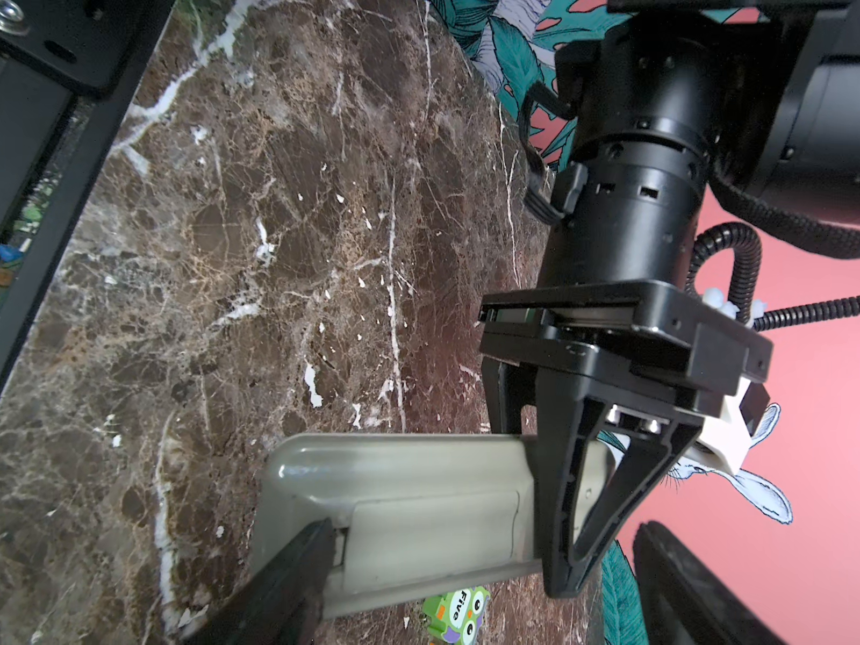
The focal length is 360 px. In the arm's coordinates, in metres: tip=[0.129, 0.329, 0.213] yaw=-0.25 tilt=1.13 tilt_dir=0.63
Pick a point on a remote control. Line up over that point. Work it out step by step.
Remote control: at (418, 503)
Where the gripper would land: (417, 531)
Error right in the picture ≈ -0.002 m
Error up in the picture ≈ 0.007 m
Picture right, in the arm's axes = (cos(yaw), sin(yaw)) = (cos(-0.25), sin(-0.25)) = (0.969, -0.247)
Picture up, in the arm's axes = (-sin(yaw), cos(yaw)) = (0.247, 0.969)
Move = error right × picture right + error up × picture up = -0.002 × (0.969, -0.247) + 0.007 × (0.247, 0.969) = (0.000, 0.007) m
Target = tip + move = (0.129, 0.329) + (0.000, 0.007) = (0.129, 0.336) m
Length of the move = √(0.000² + 0.007²) = 0.007 m
Lined up already (within 0.02 m)? 0.007 < 0.02, so yes
